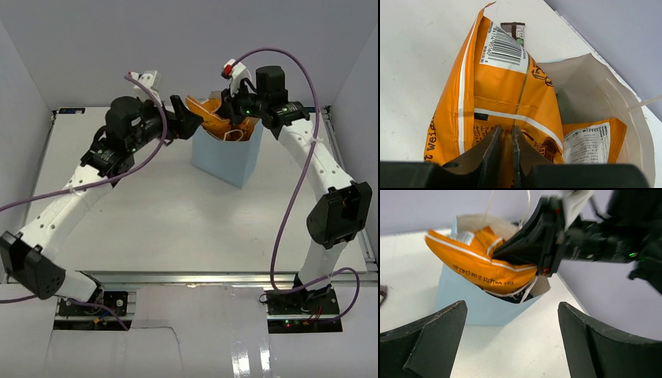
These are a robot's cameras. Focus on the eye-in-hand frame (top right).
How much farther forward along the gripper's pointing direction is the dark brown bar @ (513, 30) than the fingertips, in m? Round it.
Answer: About 0.37 m
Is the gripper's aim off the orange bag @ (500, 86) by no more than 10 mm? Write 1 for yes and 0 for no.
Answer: 0
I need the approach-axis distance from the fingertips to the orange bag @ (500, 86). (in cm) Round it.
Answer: About 2 cm
